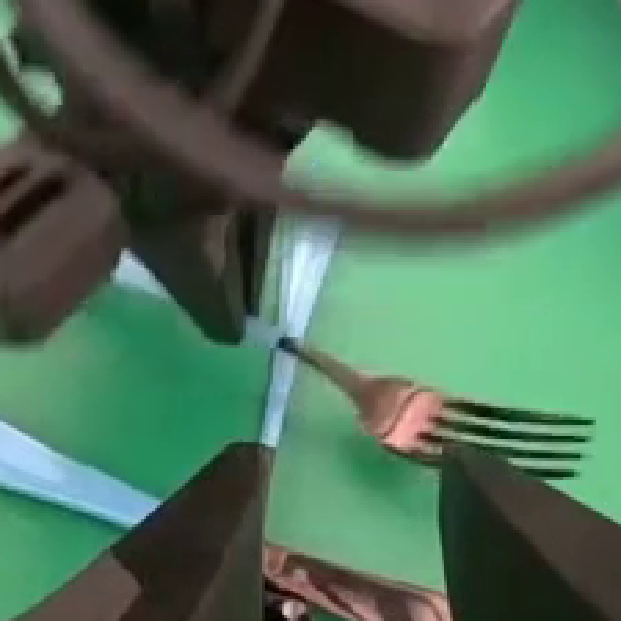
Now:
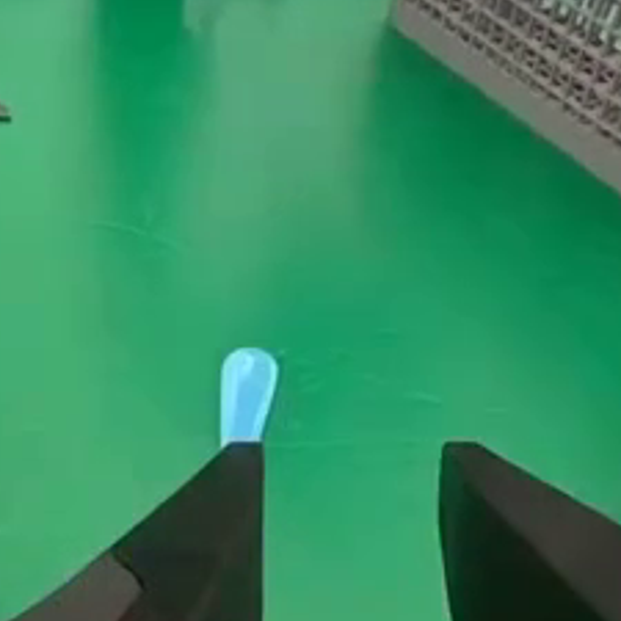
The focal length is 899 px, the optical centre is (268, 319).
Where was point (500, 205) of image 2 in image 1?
[577, 72]
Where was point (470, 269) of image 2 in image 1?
[543, 134]
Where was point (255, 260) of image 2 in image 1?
hidden
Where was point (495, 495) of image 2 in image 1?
on the gripper
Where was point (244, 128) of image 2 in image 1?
out of view
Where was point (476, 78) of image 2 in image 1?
out of view
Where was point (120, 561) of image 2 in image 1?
on the gripper
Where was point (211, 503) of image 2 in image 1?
on the gripper
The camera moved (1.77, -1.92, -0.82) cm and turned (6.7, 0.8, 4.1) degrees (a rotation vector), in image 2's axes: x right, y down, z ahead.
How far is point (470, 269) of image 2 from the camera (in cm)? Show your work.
Match in image 1: (543, 134)
Lens distortion: small
With the camera's turn undone = (543, 134) rotated by (-6.7, -0.8, -4.1) degrees = (515, 224)
Shift in x = 515 - 470 = 45 px
Pixels from centre = 515 - 268 = 247 px
Depth = (focal length * move right - pixels from centre * move ahead) / shift = (899 * 1.77 - 247 * (-0.82)) / 45 = (1591.23 - (-202.54)) / 45 = 1793.77 / 45 = 39.9 cm
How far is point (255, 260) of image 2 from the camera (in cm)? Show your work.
Match in image 1: hidden, so can't triangulate
Depth ≈ 38.5 cm
